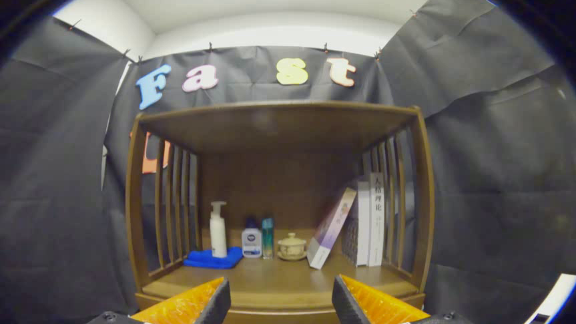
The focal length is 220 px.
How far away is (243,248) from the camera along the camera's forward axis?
58.2 cm

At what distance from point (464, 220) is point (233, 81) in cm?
144.2

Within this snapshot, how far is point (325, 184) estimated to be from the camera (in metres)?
0.663

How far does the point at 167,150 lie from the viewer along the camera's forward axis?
1.684 ft

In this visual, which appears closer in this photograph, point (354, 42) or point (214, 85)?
point (214, 85)

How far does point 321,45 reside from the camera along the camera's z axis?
140.7 centimetres

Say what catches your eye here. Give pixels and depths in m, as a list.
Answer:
- white pump bottle (219, 229): 0.555 m
- blue cloth (213, 259): 0.479 m
- countertop (278, 281): 0.388 m
- wooden cabinet (278, 123): 0.440 m
- lidded ceramic cup (292, 246): 0.544 m

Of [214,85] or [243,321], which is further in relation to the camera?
[214,85]

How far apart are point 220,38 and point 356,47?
105.6 cm

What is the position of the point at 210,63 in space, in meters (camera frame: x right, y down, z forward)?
(-0.490, -0.761, 1.202)

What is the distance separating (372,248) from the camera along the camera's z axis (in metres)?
0.462

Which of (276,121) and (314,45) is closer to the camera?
(276,121)

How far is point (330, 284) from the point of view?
1.203 feet

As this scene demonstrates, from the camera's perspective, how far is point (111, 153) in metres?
0.922

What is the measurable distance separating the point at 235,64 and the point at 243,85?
0.734ft

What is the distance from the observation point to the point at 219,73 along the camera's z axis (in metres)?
1.187

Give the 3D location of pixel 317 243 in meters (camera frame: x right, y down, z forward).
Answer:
(0.078, 0.241, 0.519)

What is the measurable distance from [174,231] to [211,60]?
1.253 metres
